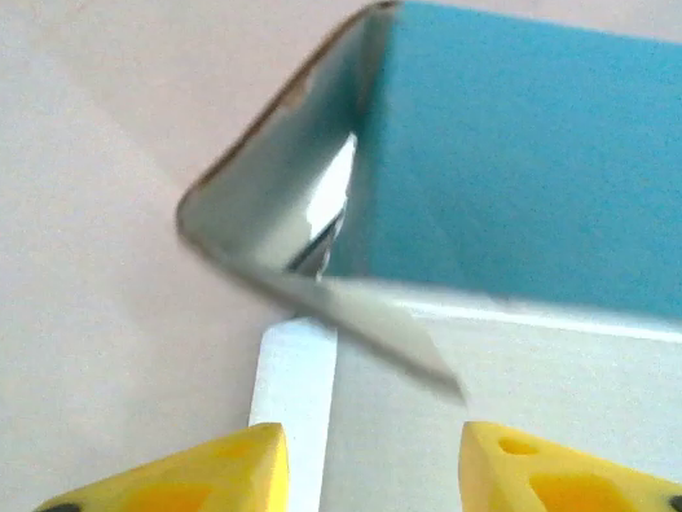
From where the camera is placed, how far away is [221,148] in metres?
0.184

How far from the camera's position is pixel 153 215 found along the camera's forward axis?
0.576 ft

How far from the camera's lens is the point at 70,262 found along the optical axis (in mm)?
169

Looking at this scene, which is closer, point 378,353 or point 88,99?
point 378,353

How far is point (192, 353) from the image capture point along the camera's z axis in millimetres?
163

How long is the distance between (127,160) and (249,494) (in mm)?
143

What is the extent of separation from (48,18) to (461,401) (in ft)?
0.670

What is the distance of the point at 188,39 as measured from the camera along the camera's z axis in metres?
0.196

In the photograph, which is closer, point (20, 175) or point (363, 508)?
point (363, 508)

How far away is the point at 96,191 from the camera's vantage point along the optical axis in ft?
0.580

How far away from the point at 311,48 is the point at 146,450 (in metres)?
0.153

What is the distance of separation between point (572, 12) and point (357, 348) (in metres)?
0.169

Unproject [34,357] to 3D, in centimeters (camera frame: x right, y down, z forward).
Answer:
(-9.5, 3.1, 16.0)

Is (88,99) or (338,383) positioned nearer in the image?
(338,383)

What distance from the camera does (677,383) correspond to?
16.9 cm

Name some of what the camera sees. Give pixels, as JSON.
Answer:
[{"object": "raised blue wall", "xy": [571, 170]}]

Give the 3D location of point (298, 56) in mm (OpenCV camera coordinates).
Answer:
(-16, -77, 197)

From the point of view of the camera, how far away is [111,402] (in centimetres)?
15.8
